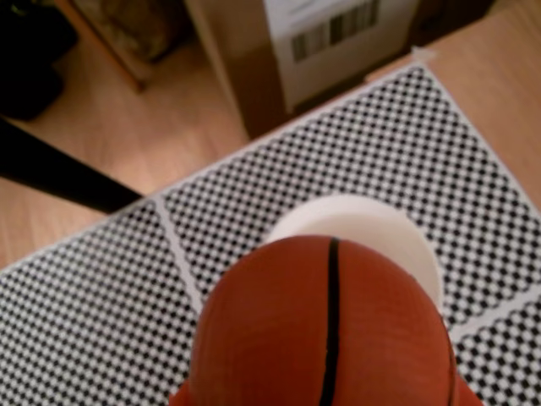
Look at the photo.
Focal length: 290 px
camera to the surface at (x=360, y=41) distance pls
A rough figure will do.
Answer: around 40 cm
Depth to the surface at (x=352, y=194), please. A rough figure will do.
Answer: around 25 cm
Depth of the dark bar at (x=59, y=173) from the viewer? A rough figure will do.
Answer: around 21 cm
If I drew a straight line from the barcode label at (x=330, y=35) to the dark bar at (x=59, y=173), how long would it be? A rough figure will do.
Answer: around 34 cm
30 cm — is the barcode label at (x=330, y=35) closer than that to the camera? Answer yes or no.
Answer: no
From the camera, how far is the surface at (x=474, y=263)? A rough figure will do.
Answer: around 23 cm
